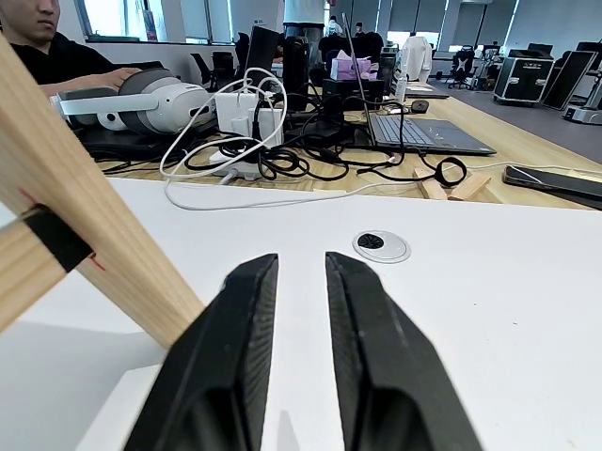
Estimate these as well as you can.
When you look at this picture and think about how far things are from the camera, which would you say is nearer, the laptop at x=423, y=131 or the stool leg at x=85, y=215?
The stool leg
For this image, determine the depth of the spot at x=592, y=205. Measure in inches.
Approximately 15.6in
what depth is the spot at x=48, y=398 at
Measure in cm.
Approximately 16.2cm
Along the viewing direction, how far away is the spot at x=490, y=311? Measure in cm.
Approximately 22.6cm
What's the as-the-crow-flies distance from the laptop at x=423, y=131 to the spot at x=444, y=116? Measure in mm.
Approximately 315mm
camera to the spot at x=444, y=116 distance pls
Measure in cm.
Approximately 95.2cm
